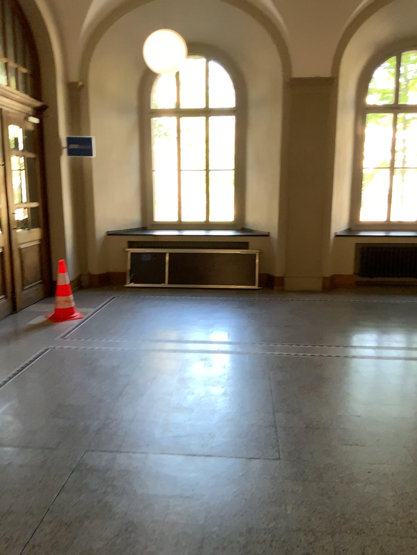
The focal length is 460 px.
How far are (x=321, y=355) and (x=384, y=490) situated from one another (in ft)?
6.73

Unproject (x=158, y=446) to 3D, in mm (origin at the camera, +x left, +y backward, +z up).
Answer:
(309, -2912, -1106)

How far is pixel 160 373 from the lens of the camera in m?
4.08

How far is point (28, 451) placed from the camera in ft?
9.41

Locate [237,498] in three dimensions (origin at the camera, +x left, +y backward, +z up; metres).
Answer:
(-0.15, -2.43, -1.19)

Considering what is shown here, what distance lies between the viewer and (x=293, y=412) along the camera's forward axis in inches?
133

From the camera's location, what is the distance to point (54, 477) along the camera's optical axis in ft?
8.55

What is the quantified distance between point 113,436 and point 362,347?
2.82 meters

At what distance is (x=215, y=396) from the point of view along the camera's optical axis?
11.9 feet

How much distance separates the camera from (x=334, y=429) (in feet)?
10.3

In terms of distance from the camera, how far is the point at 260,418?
3.28 m

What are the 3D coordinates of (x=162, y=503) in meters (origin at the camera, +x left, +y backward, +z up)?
(0.23, -2.39, -1.20)

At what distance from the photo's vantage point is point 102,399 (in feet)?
11.7

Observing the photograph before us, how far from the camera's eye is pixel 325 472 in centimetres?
265

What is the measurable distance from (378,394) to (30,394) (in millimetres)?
2743

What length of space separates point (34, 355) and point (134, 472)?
7.32 ft
